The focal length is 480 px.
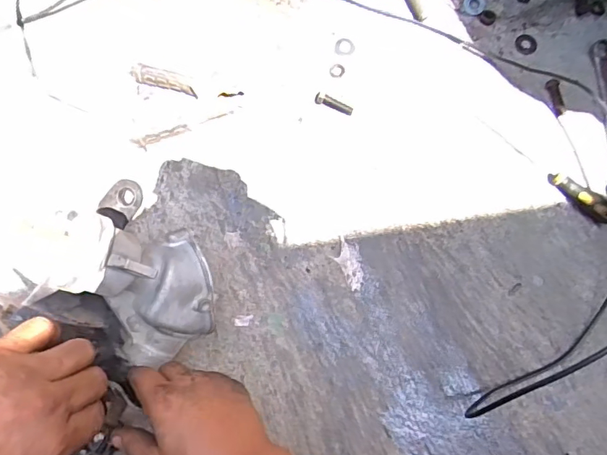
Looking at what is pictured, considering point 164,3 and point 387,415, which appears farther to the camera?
point 164,3

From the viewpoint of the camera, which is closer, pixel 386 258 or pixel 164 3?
pixel 386 258

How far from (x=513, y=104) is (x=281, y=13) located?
32.3 cm

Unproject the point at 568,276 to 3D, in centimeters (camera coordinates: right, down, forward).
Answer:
(31.0, 5.7, 56.1)

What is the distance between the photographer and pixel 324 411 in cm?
51.2

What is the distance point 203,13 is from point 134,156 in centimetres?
21.2

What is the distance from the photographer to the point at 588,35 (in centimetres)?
64.3

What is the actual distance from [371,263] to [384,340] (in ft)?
0.284

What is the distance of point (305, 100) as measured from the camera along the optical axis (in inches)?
23.57

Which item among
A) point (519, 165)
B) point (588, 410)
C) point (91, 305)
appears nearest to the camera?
point (91, 305)

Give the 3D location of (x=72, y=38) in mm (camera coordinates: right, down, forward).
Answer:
(-298, -243, 618)

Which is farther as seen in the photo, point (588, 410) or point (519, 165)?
point (519, 165)

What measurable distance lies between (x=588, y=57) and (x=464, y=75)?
0.564ft

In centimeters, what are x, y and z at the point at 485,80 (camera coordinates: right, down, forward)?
(23.4, -18.9, 61.8)

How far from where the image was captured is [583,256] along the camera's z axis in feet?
1.873

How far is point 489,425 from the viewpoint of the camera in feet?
1.681

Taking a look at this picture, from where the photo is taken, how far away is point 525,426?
51.6 cm

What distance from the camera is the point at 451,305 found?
0.544 meters

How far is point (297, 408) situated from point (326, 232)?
19.5 cm

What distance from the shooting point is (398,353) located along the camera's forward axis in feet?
1.736

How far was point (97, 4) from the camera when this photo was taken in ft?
2.055

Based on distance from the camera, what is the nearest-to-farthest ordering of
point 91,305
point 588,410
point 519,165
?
point 91,305 → point 588,410 → point 519,165

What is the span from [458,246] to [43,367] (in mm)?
437
